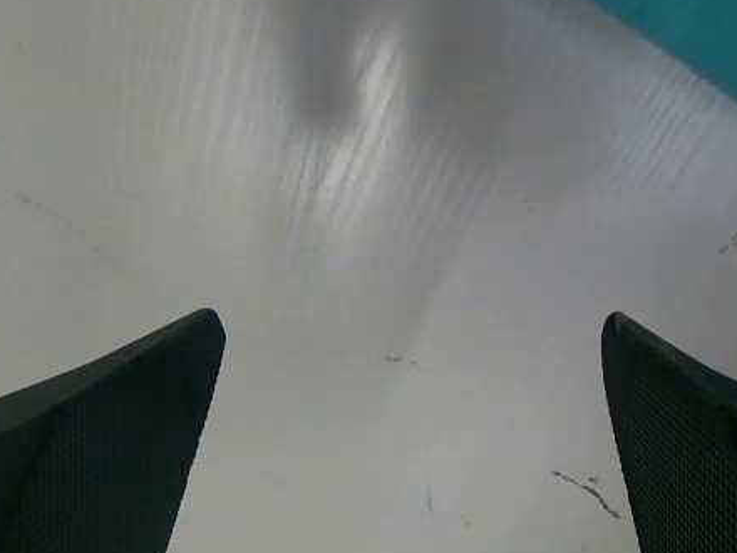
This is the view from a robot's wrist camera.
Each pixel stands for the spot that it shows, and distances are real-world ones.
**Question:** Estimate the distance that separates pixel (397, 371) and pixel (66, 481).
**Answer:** About 157 mm.

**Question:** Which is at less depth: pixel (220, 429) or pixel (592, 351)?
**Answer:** Pixel (592, 351).

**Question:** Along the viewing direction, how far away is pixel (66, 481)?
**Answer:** About 95 mm.

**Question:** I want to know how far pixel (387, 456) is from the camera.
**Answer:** About 268 mm.

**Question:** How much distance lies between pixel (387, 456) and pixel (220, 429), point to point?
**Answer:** About 67 mm.

